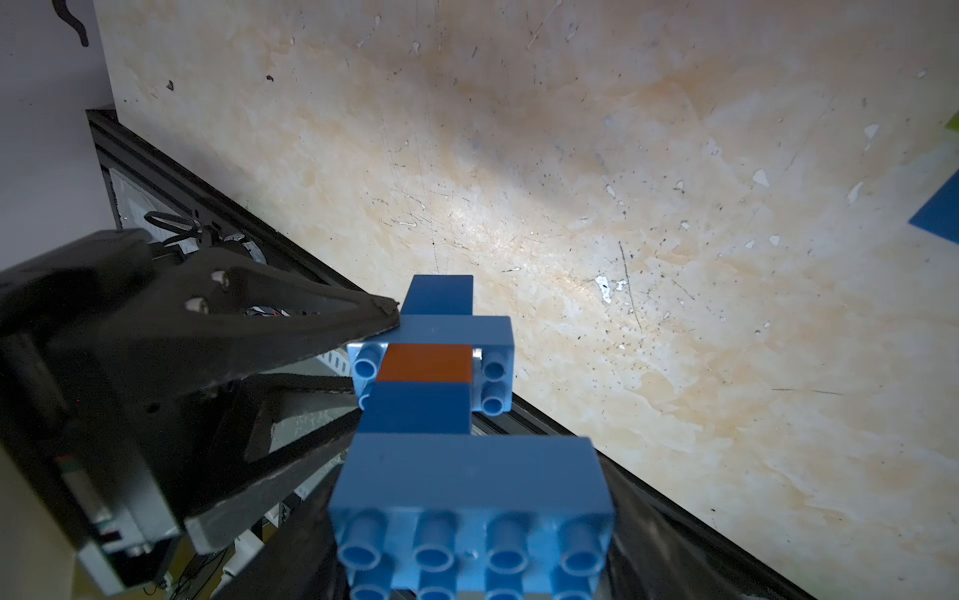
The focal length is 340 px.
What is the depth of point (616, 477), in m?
0.085
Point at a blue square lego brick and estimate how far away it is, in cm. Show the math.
Location: (474, 513)
Opposite edges: (330, 514), (613, 518)
Size in the image = √((613 - 330)² + (518 - 514)²) = 283 px
True size ≈ 6.3 cm
Depth = focal length · true size / size in the image = 340 · 6.3 / 283 = 7.6 cm
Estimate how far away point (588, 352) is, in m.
0.276
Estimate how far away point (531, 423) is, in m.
0.330
